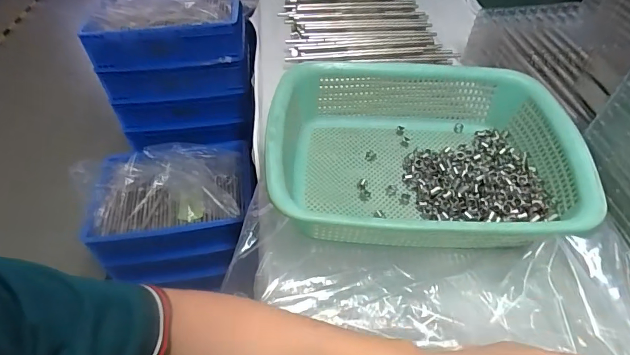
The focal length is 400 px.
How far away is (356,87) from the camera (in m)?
0.476

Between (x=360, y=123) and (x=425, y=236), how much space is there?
0.176 m

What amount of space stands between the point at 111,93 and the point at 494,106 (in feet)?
3.376

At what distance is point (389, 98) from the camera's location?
48.9 cm

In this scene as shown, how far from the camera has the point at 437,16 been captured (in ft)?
2.673

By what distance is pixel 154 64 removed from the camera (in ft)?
3.559

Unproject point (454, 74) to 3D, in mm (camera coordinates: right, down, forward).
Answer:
(162, -119, 467)

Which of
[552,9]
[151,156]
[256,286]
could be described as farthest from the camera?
[151,156]

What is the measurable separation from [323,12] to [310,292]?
52.3 centimetres

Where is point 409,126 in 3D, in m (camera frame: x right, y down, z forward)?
(0.118, -0.064, 0.503)

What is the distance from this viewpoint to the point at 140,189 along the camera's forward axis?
1.055 metres

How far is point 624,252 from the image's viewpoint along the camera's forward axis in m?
0.332

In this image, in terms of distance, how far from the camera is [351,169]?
18.14 inches

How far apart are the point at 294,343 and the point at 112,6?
3.489ft

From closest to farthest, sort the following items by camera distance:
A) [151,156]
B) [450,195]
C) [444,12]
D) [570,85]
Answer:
[450,195], [570,85], [444,12], [151,156]

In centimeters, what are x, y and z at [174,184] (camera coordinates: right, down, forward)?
(-36.9, 1.9, 105.9)

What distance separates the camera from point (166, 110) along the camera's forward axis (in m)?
1.186

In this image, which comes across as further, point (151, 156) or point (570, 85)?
point (151, 156)

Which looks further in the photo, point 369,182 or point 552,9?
point 552,9

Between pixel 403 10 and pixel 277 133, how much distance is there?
0.453m

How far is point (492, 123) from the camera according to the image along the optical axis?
497mm

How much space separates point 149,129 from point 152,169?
209 millimetres
